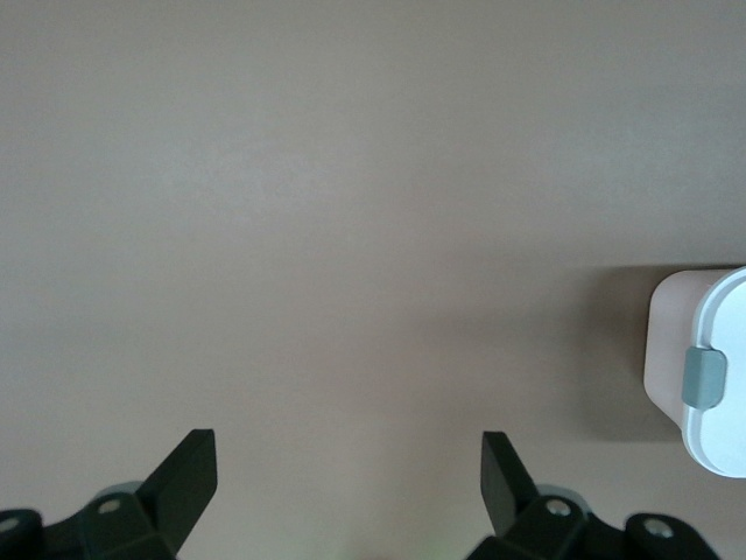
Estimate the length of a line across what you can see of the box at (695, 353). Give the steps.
True size ≈ 21.6 cm
Endpoints: (695, 271), (695, 459)
Apparent size = 459 - 271 = 188 px
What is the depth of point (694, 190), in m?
0.593
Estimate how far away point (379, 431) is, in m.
0.665
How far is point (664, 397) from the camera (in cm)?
56.5
